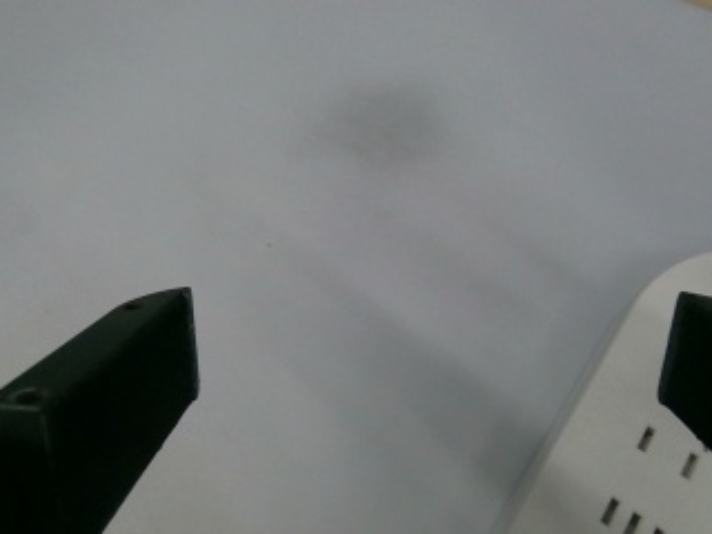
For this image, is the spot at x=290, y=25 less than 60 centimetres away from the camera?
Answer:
yes
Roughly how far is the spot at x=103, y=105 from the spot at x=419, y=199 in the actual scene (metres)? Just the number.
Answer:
0.195
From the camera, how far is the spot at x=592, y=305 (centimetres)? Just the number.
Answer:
18.8
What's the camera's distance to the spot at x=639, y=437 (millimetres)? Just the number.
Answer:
139
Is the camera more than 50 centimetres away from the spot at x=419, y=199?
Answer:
no
